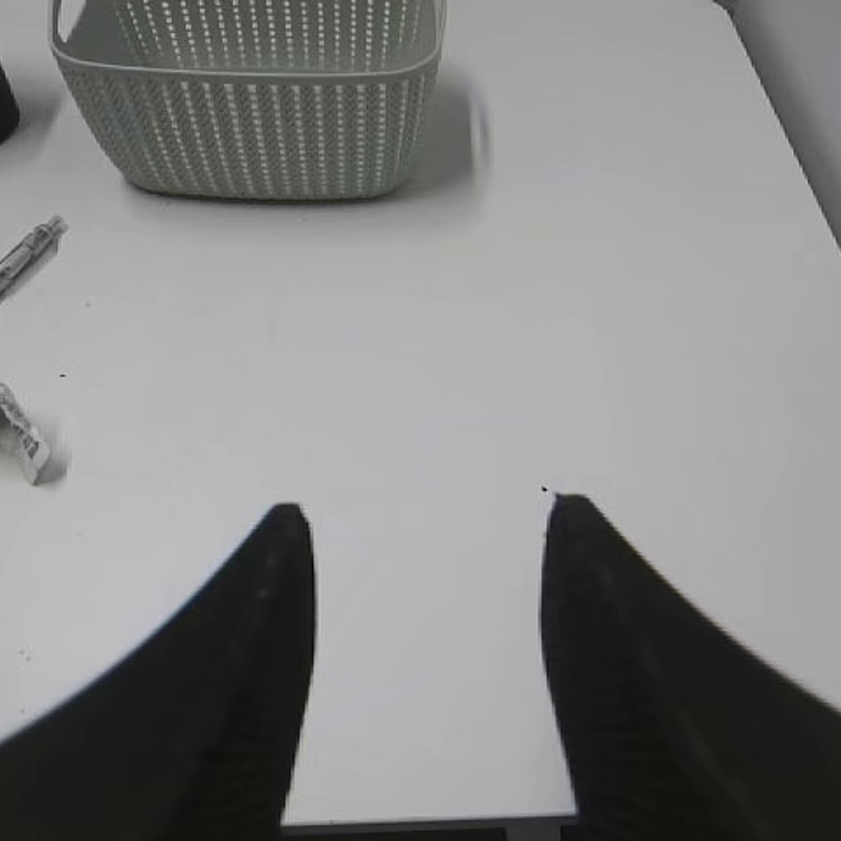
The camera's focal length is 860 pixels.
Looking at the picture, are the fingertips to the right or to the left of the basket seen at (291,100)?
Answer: Right
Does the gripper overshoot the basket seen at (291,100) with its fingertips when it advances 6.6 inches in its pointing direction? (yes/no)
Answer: No
